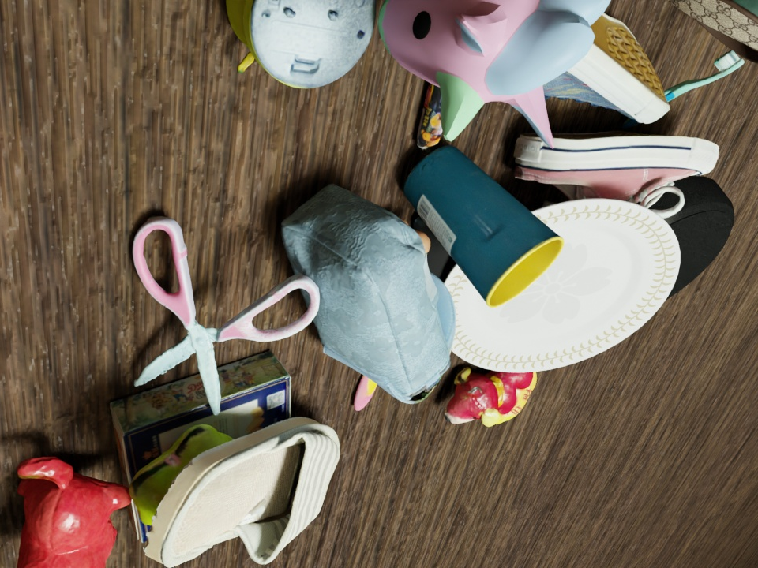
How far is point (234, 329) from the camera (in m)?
0.524
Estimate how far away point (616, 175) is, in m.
0.642
